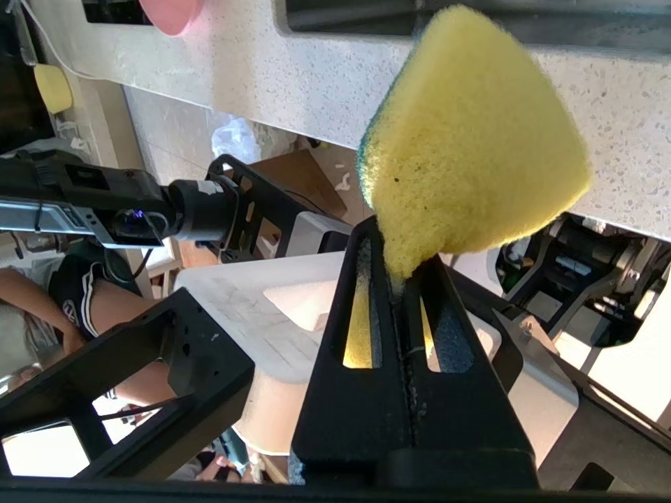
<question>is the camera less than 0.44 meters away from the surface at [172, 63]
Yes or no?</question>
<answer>No.</answer>
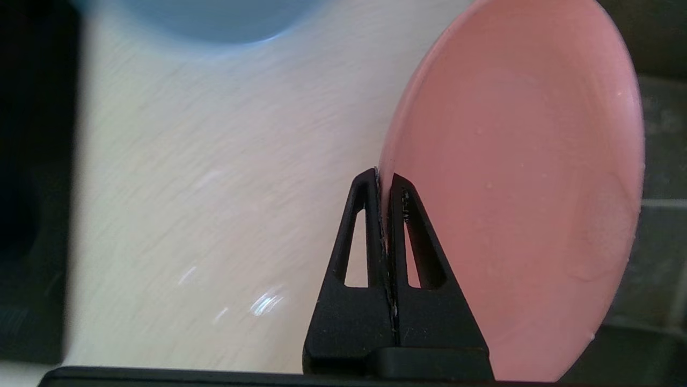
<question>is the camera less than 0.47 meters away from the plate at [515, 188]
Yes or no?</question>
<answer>Yes.</answer>
